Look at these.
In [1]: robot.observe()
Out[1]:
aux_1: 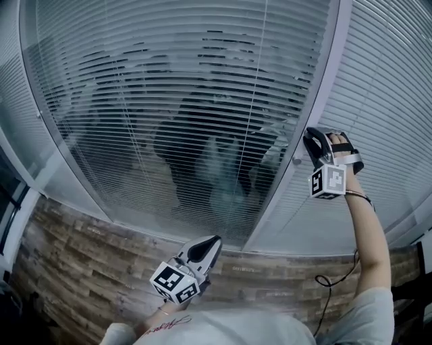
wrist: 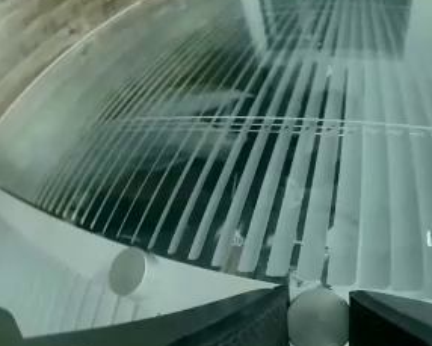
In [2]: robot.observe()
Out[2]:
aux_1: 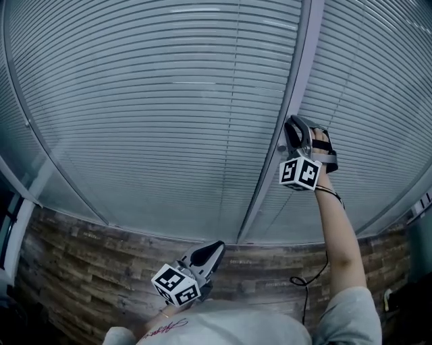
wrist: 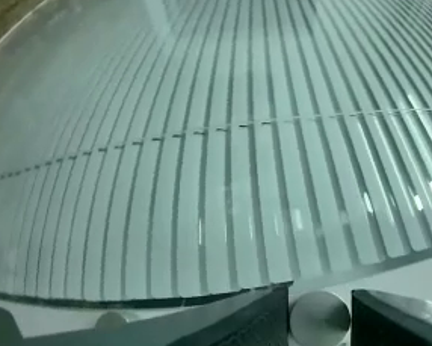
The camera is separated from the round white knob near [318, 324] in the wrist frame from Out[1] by 8.8 centimetres.
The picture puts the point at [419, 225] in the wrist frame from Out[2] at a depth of 11.7 centimetres.
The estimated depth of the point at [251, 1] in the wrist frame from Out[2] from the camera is 36.0 centimetres.
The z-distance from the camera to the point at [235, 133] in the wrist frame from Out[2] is 20.9 centimetres.
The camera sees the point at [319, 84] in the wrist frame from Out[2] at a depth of 21.6 centimetres.
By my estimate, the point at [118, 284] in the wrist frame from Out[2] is 16.8 centimetres from the camera.
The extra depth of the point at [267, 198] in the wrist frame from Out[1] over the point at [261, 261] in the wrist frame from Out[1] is 3.0 centimetres.
